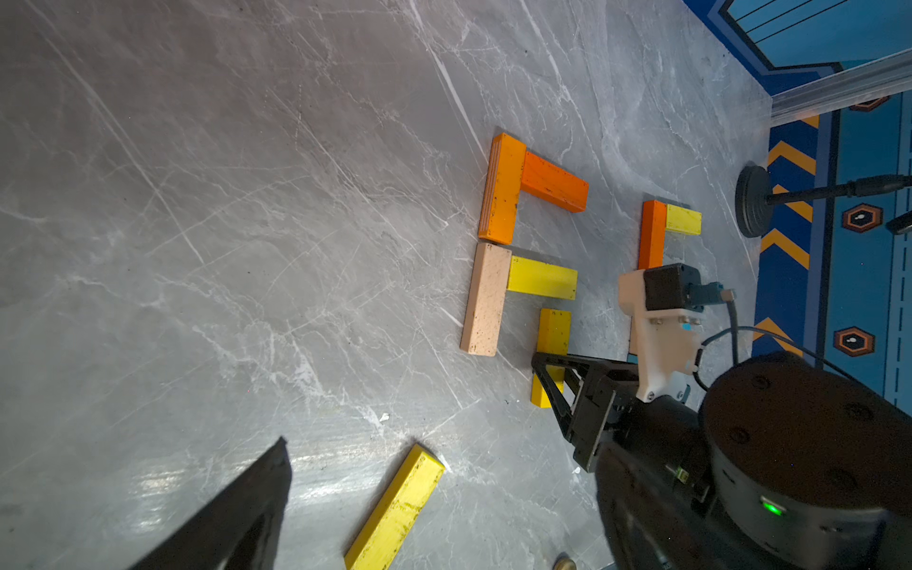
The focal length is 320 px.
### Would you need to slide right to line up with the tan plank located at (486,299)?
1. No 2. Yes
2

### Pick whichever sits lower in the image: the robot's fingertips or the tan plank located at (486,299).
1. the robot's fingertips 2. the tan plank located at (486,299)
1

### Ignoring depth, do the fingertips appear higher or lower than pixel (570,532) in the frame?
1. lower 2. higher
2

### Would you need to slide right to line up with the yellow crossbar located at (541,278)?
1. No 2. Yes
2

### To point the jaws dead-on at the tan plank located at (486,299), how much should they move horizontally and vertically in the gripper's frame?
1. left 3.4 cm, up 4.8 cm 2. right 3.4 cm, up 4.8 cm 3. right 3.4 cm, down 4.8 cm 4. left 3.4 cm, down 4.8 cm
3

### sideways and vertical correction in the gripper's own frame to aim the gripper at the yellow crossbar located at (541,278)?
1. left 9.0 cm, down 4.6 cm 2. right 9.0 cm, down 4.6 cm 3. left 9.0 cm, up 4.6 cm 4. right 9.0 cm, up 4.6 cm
2

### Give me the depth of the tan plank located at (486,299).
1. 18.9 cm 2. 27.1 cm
2

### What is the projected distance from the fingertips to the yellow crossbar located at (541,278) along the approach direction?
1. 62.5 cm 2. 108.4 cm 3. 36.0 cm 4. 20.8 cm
4

